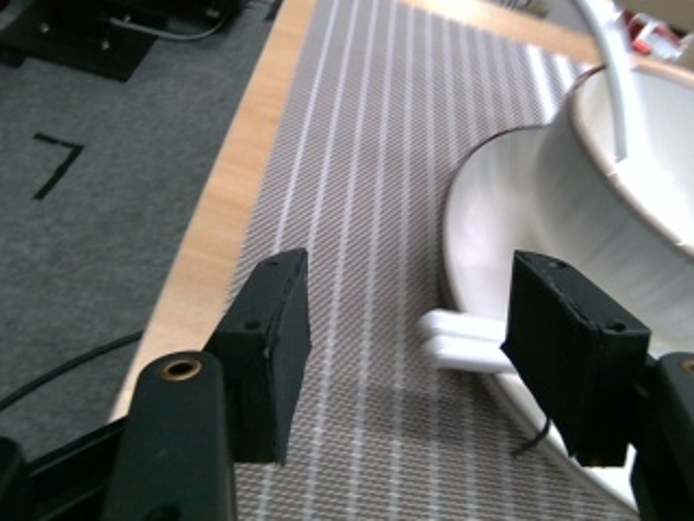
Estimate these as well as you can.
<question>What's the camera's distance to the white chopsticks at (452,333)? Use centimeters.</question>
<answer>approx. 13.1 cm</answer>
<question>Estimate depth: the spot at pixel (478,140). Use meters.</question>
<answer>approx. 0.254 m</answer>
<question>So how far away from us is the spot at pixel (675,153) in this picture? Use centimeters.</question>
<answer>approx. 18.1 cm</answer>
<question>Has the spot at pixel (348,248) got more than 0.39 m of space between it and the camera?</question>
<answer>no</answer>
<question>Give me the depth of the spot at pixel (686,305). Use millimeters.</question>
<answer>approx. 130 mm</answer>
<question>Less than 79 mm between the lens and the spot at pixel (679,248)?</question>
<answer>no</answer>
